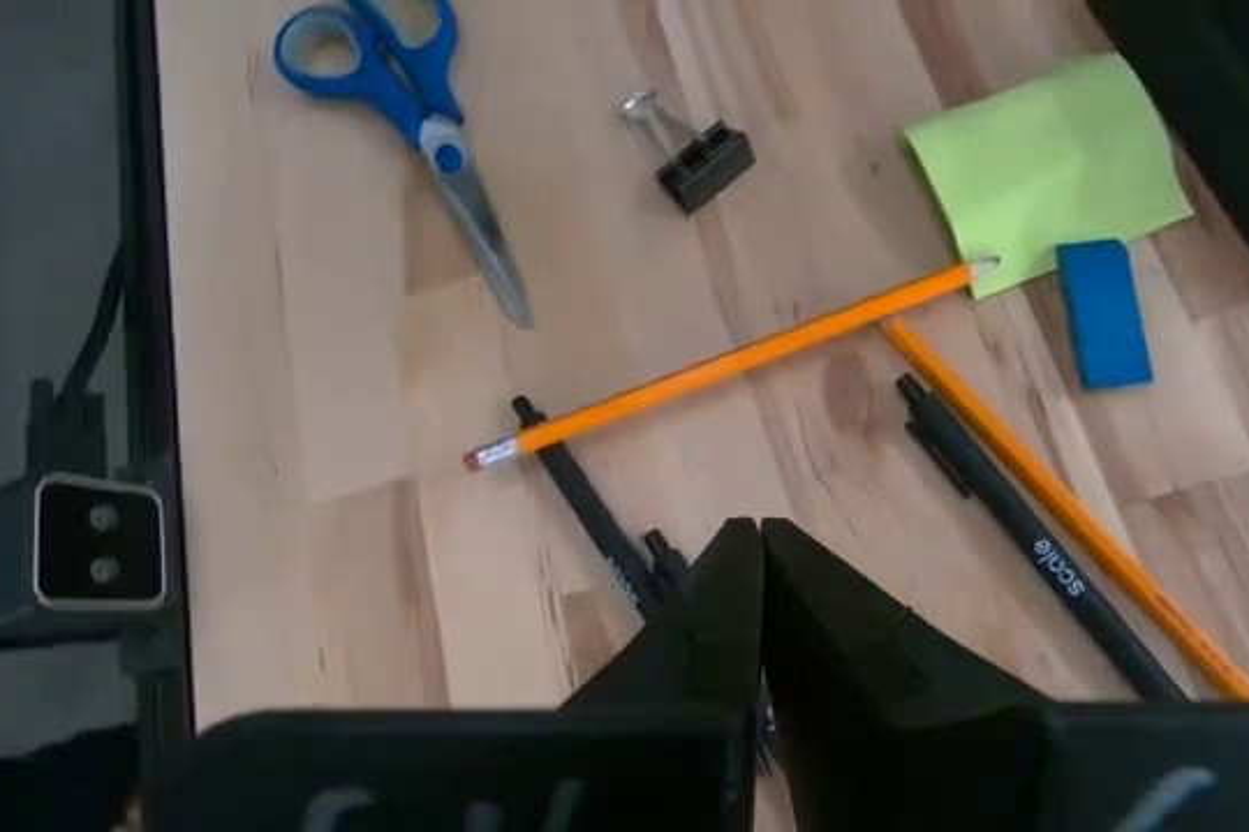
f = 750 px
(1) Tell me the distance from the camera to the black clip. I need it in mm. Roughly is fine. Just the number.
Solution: 276
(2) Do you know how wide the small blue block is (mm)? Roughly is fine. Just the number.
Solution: 22
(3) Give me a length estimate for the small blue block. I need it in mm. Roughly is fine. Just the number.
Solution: 49
